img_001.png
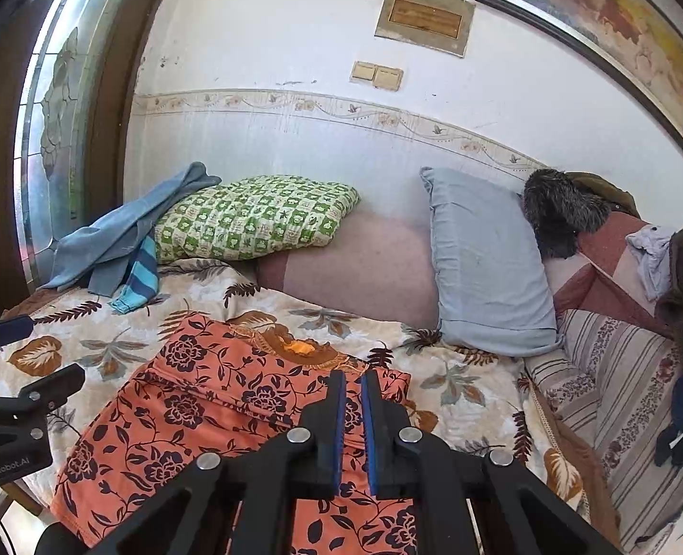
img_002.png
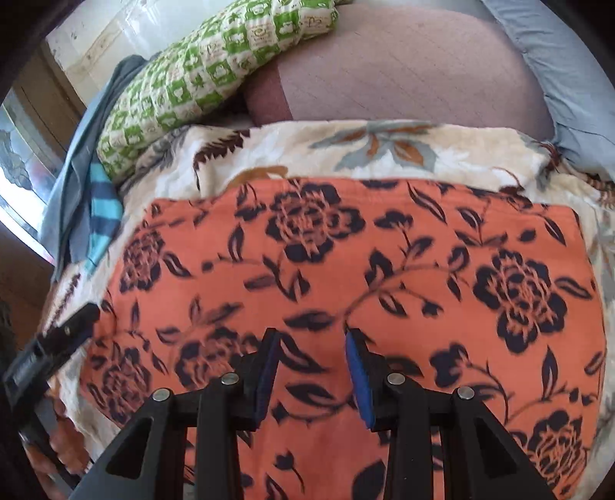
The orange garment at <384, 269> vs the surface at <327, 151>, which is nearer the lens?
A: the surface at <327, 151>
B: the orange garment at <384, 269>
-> B: the orange garment at <384, 269>
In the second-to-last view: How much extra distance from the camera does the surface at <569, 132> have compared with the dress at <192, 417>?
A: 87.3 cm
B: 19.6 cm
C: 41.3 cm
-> C: 41.3 cm
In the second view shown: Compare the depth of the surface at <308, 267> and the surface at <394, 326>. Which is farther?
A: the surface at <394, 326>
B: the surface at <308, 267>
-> B: the surface at <308, 267>
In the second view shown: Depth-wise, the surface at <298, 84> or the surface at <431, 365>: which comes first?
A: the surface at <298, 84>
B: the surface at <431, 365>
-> B: the surface at <431, 365>
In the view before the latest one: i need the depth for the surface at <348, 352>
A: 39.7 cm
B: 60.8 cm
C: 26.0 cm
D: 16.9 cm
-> B: 60.8 cm
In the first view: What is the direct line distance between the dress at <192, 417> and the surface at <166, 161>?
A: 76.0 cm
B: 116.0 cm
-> B: 116.0 cm
